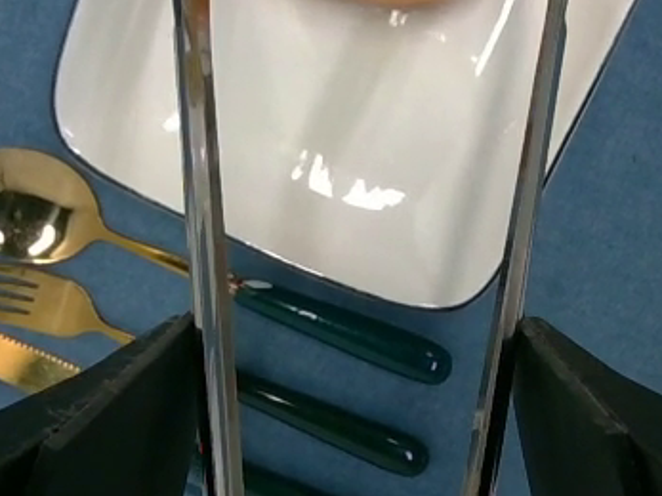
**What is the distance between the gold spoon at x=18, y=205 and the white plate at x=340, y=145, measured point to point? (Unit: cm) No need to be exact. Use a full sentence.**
The distance from the gold spoon at x=18, y=205 to the white plate at x=340, y=145 is 12 cm.

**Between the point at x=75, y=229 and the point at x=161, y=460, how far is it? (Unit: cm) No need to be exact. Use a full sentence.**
Measured point to point, the point at x=161, y=460 and the point at x=75, y=229 are 17 cm apart.

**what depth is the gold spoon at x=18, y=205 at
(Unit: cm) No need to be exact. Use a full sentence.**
Looking through the camera, the gold spoon at x=18, y=205 is about 27 cm away.

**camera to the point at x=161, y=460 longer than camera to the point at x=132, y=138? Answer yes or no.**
no

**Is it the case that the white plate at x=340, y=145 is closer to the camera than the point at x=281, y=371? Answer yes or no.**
yes

